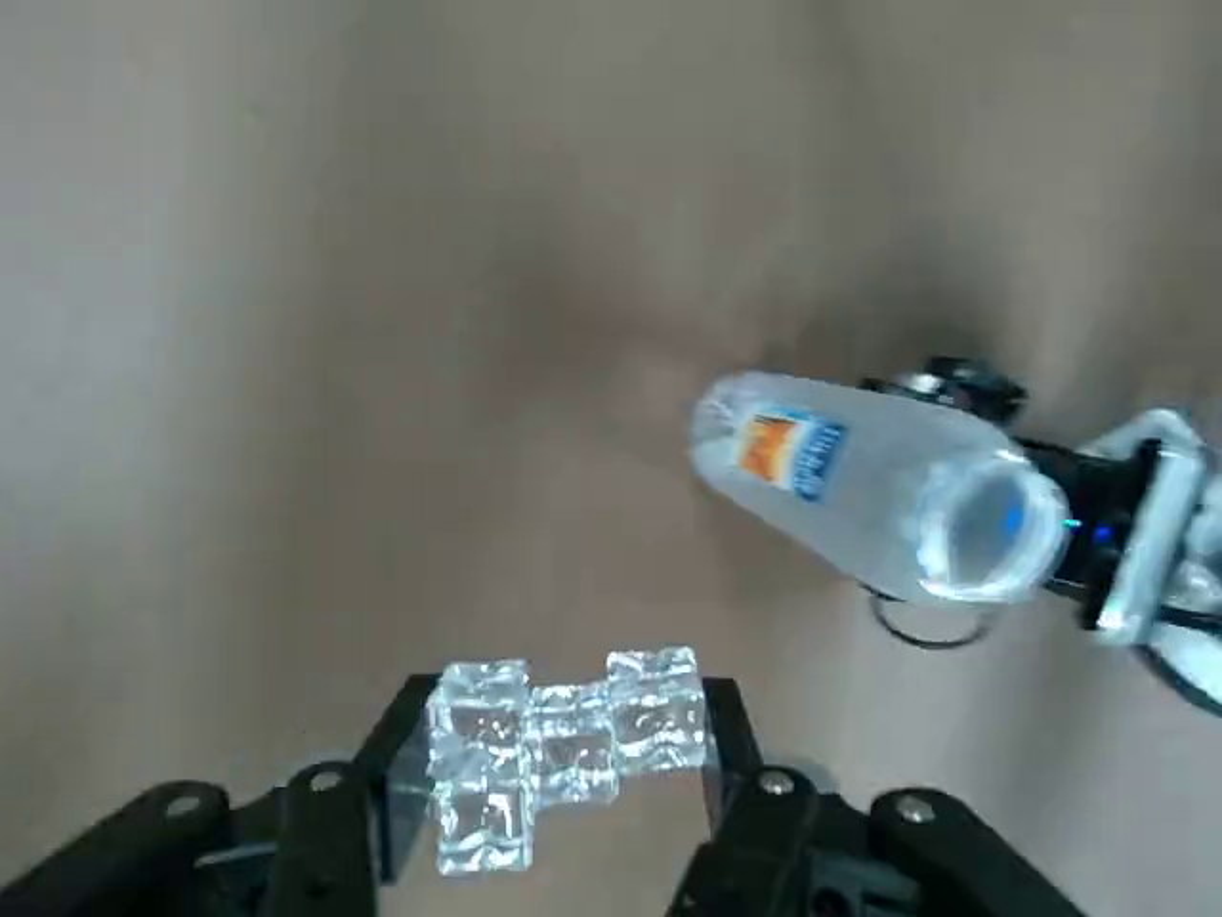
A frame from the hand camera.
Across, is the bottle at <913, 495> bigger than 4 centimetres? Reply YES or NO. YES
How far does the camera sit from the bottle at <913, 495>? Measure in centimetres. 29.7 centimetres
